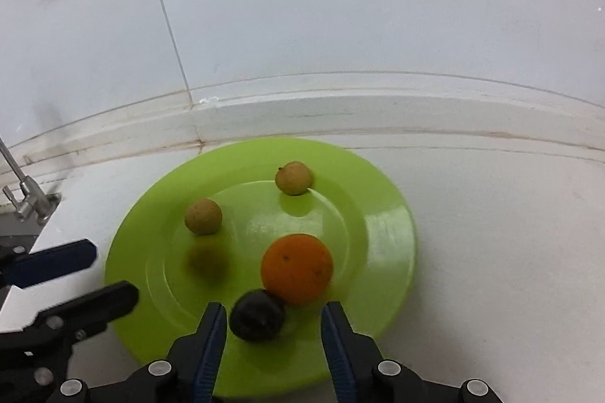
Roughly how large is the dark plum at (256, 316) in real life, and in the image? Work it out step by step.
Physical size ≈ 2.8 cm
Endpoints: (234, 304), (280, 330)
Size in pixels = √((280 − 234)² + (330 − 304)²) = 53 px
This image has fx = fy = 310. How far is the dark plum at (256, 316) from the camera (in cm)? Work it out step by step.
Depth = focal length × physical size ÷ size in pixels = 310 × 2.8 ÷ 53 = 16.4 cm
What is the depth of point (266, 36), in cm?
24.7
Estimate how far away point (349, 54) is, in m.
0.252
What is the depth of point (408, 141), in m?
0.279
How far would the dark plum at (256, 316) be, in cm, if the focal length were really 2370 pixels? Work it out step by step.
Depth = focal length × physical size ÷ size in pixels = 2370 × 2.8 ÷ 53 = 125.2 cm
